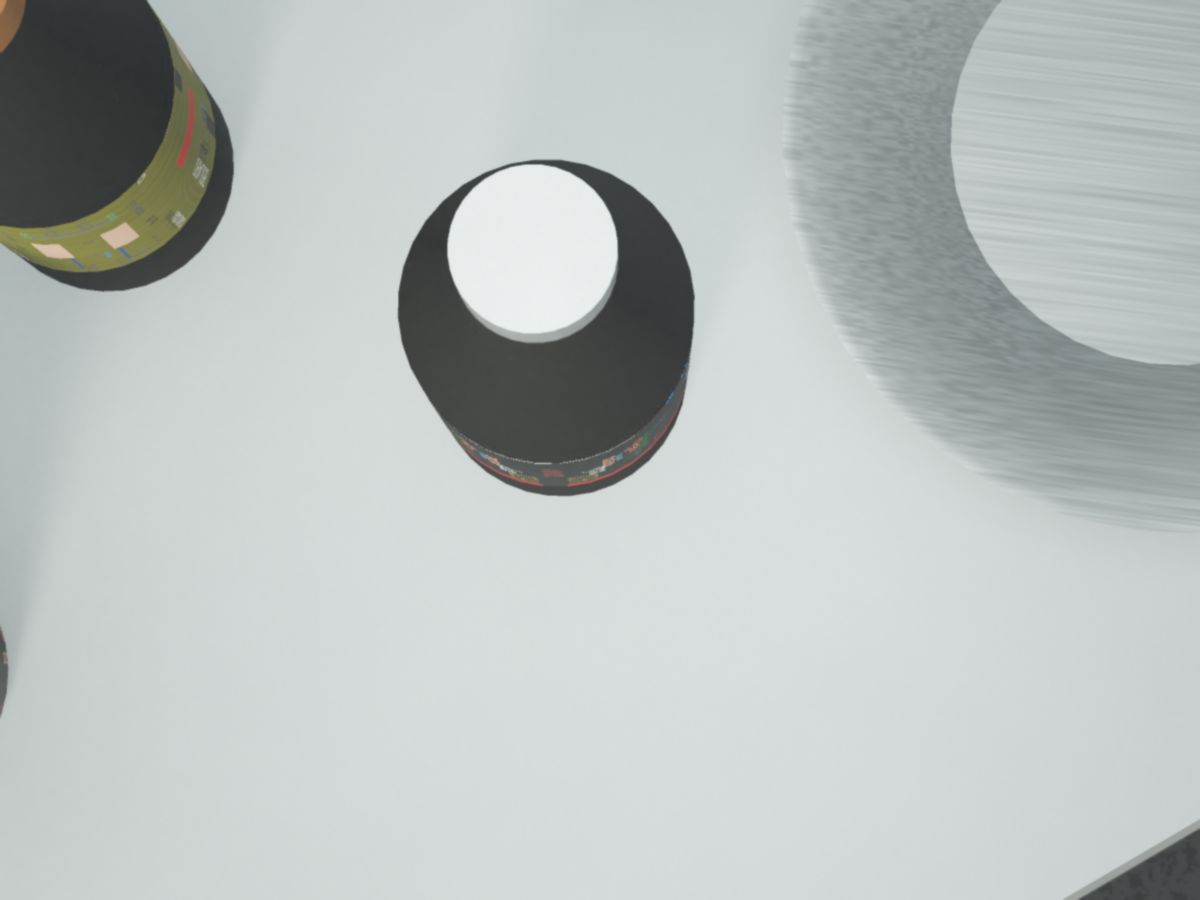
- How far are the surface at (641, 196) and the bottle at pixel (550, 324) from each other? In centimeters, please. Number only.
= 9.9
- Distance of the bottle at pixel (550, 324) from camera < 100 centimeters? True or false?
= True.
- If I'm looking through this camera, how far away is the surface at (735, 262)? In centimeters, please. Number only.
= 90.4
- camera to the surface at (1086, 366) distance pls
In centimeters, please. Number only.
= 89.5
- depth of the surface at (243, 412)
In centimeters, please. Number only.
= 90.3
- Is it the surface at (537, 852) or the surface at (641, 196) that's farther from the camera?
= surface at (537, 852)
